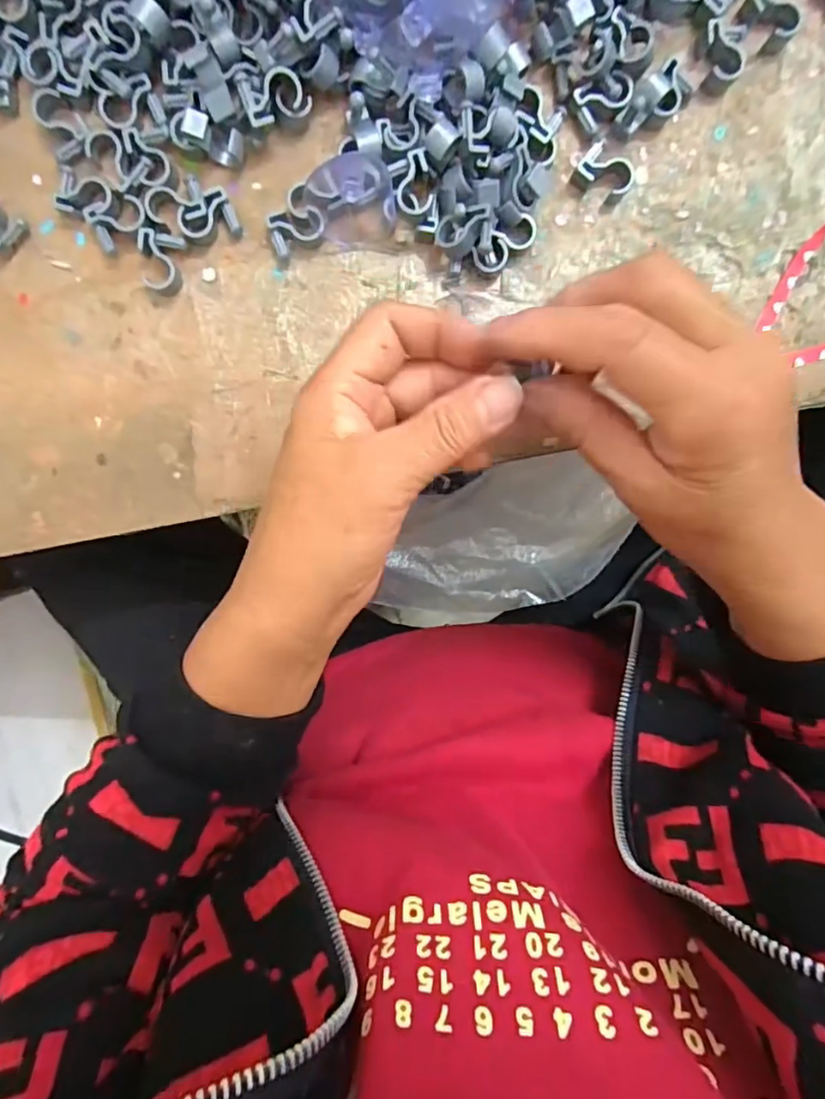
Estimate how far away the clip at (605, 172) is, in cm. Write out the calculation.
Opposite edges: (581, 157), (625, 195)
Real size ≈ 2.6 cm
Size in pixels = √((625 − 581)² + (195 − 157)²) = 58 px
Focal length ≈ 560 px
Distance = focal length × real size ÷ size in pixels = 560 × 2.6 ÷ 58 = 25.1 cm
